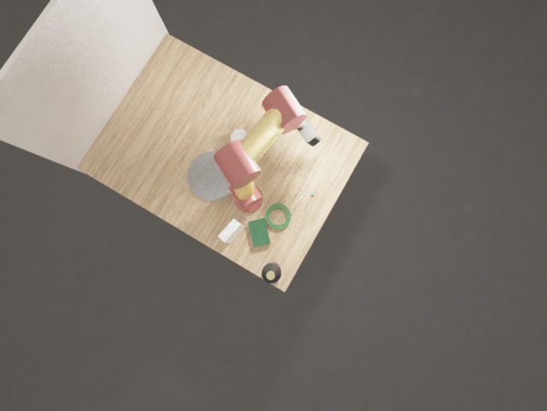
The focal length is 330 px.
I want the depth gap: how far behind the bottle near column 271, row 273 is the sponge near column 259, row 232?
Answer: 0.28 metres.
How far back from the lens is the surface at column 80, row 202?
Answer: 2.36 metres.
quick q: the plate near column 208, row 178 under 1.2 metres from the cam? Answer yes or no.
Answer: No.
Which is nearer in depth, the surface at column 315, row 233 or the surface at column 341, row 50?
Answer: The surface at column 315, row 233.
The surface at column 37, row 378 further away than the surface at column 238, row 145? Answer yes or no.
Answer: Yes.
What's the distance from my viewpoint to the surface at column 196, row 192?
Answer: 1.50 metres.
